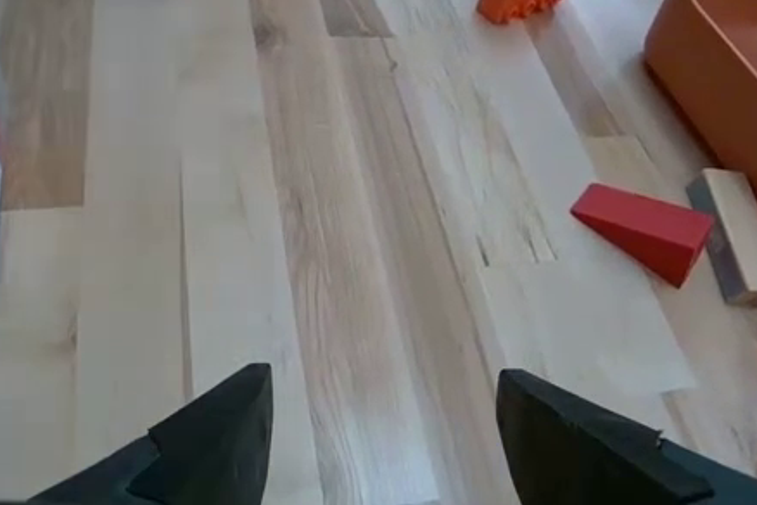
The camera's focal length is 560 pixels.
Please, the length of the red block? Measure in m. Round it. Reply in plain English.
It measures roughly 0.06 meters.
